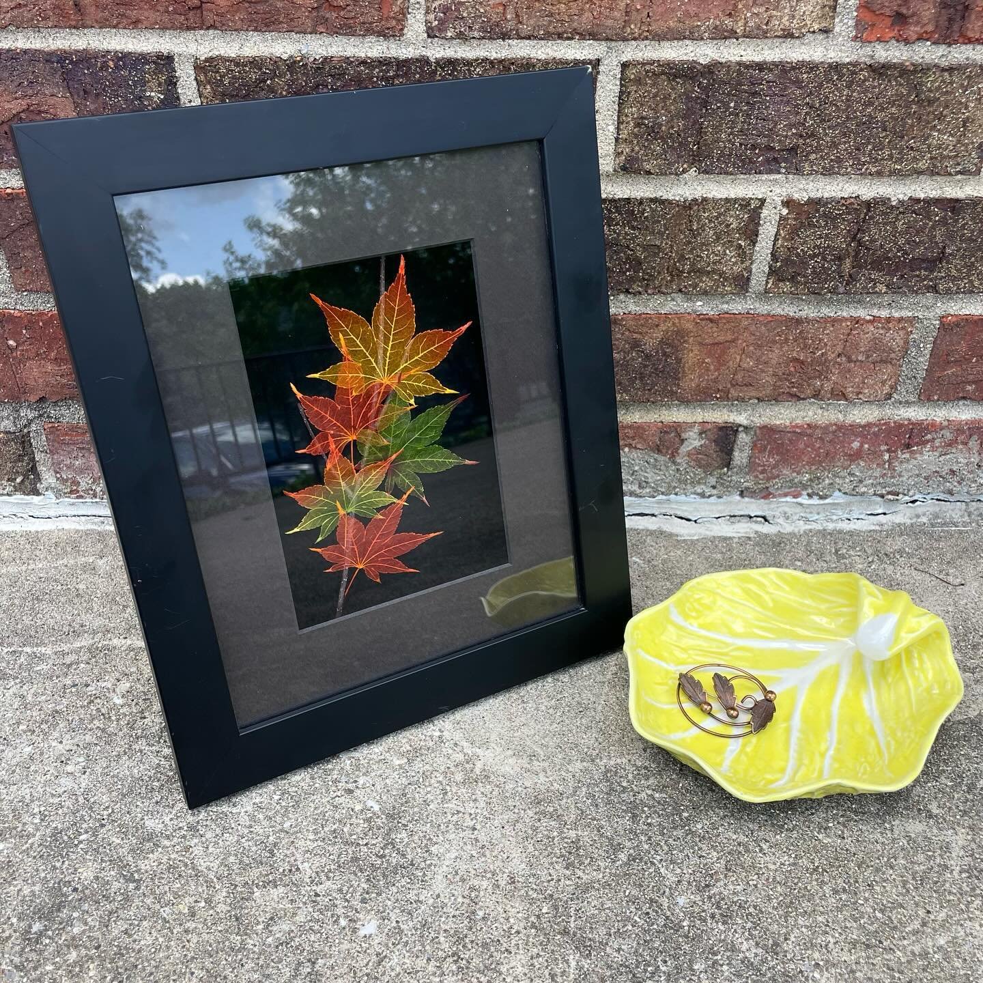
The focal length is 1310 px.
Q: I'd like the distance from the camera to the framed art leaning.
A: The framed art leaning sits about 59.2 cm away.
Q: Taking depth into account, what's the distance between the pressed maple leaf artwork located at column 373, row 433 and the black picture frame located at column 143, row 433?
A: About 10.7 cm.
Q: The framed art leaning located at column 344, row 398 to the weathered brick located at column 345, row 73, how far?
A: Approximately 19.6 cm.
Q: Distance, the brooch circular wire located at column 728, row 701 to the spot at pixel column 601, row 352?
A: About 17.7 cm.
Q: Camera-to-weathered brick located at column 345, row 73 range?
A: Estimated at 68.0 cm.
